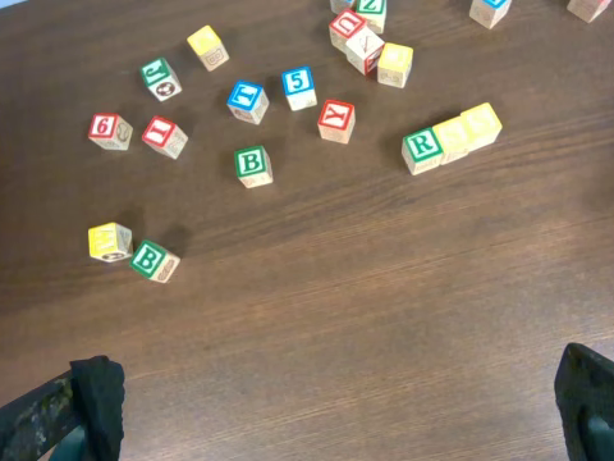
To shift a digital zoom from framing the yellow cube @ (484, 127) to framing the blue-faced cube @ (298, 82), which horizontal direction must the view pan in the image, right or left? left
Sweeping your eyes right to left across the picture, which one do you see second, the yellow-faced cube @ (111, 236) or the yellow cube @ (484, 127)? the yellow-faced cube
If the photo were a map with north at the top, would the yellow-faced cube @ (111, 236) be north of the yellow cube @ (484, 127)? no
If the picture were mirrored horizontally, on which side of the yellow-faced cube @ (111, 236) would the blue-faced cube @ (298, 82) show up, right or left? left
